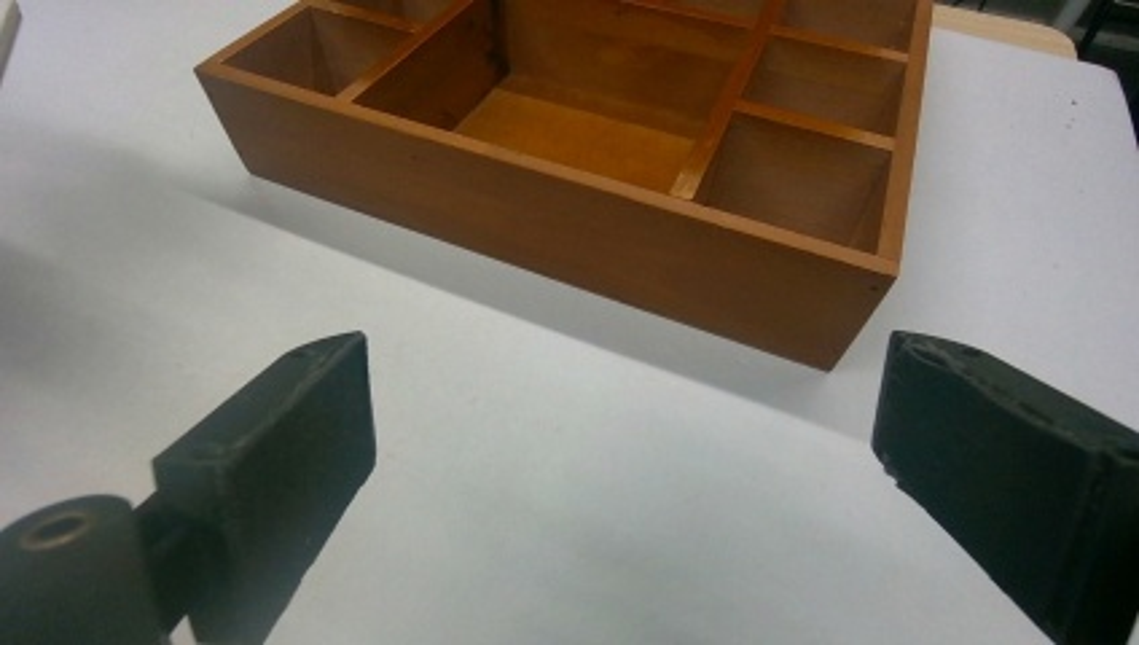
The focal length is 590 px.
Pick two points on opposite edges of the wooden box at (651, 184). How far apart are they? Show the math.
Real size ≈ 24.5 cm
Endpoints: (283, 184), (909, 184)
Apparent size = 909 − 283 = 626 px
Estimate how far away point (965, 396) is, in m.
0.076
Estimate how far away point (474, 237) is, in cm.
22.9
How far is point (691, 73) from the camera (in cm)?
27.2
